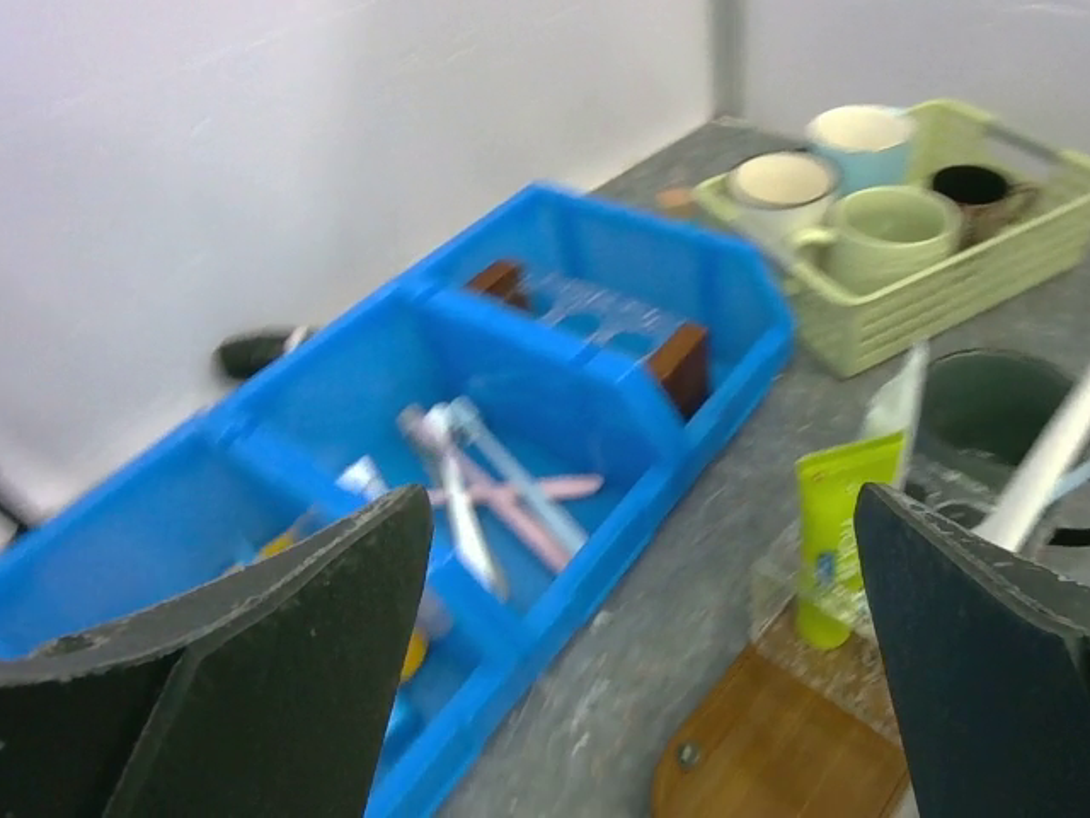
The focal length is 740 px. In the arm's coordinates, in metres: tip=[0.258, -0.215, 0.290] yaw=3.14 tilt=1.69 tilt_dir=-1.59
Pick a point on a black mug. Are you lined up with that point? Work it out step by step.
Black mug: at (993, 396)
Where the gripper would land if lowered straight down: below the image
Gap right in the image ≈ 0.186 m
Gap up in the image ≈ 0.219 m
Image right, in the arm's axes = (cos(yaw), sin(yaw)) = (cos(3.14), sin(3.14)) = (-1.000, 0.002)
Image up, in the arm's axes = (-sin(yaw), cos(yaw)) = (-0.002, -1.000)
Move = gap right × image right + gap up × image up = 0.186 × (-1.000, 0.002) + 0.219 × (-0.002, -1.000) = (-0.186, -0.219) m
New position = tip + move = (0.258, -0.215) + (-0.186, -0.219) = (0.072, -0.434) m
Distance to move = √((-0.186)² + (-0.219)²) = 0.287 m
Lined up (within 0.02 m)? 0.287 ≥ 0.02, so no
